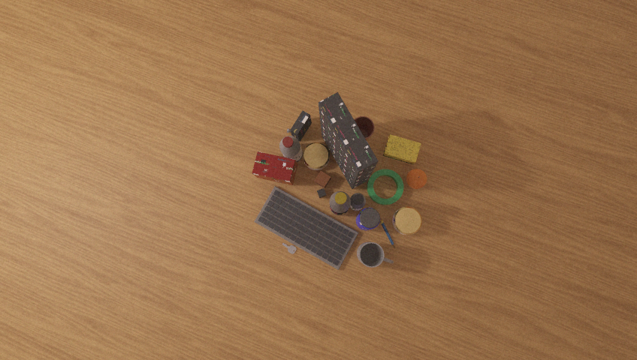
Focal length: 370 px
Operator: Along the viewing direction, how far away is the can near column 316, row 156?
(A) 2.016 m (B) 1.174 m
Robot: (B) 1.174 m
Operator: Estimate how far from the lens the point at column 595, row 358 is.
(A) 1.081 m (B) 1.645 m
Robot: (A) 1.081 m
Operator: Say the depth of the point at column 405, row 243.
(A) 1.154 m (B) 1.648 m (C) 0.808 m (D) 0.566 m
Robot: (A) 1.154 m
